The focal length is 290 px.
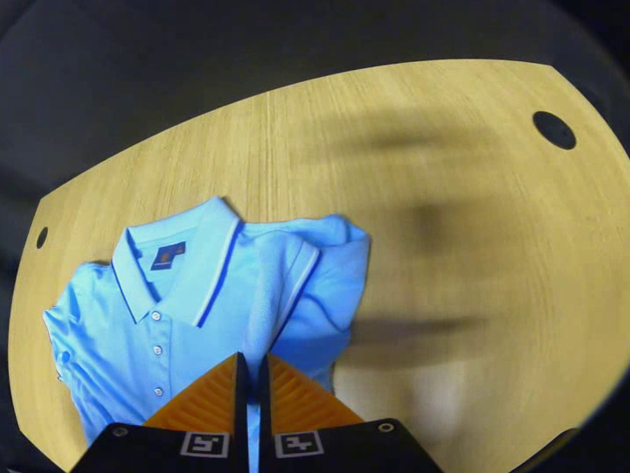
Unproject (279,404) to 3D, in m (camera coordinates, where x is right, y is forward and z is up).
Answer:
(-0.009, 0.088, -0.072)

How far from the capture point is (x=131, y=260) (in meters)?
0.240

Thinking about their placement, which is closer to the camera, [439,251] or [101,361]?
[439,251]

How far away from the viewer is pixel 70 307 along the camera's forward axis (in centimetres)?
24.3

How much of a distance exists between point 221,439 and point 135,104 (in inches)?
15.00

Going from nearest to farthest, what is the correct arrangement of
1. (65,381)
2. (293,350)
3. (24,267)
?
(293,350)
(65,381)
(24,267)

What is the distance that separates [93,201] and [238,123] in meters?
0.272

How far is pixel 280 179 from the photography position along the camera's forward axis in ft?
0.778

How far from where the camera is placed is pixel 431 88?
0.230m

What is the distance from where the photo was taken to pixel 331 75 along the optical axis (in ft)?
0.895

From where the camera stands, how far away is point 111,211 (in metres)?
0.300

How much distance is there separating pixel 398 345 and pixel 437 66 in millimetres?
310

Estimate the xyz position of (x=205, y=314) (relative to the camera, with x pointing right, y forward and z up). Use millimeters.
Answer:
(-83, 199, -70)

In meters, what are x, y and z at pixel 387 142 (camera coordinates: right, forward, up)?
(0.065, 0.221, 0.089)

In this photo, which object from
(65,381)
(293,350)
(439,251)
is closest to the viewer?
(293,350)

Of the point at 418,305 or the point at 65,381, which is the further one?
the point at 65,381

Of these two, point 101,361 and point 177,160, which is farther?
point 177,160

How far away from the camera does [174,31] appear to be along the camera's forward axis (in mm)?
171

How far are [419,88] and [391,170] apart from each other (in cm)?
12.3

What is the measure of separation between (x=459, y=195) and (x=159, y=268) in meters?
0.267

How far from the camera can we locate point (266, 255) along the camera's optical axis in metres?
0.177

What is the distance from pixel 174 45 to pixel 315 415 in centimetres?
33.5

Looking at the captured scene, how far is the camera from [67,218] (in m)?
0.341
